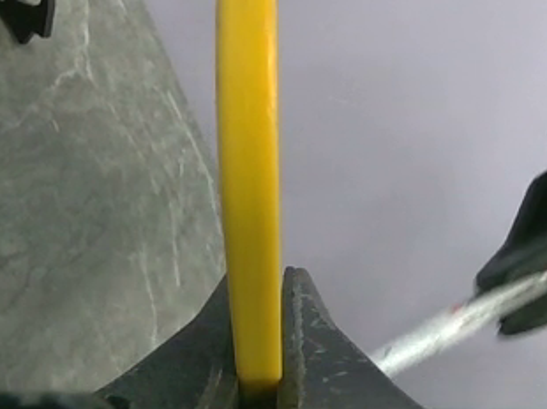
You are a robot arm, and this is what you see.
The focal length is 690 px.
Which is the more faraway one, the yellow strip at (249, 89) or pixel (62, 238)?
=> pixel (62, 238)
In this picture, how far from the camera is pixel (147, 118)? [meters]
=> 0.62 meters
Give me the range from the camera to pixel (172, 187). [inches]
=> 24 inches
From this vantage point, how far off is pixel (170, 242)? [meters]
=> 0.57 meters
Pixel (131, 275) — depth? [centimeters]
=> 49 centimeters
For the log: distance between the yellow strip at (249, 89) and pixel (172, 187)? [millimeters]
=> 554 millimeters
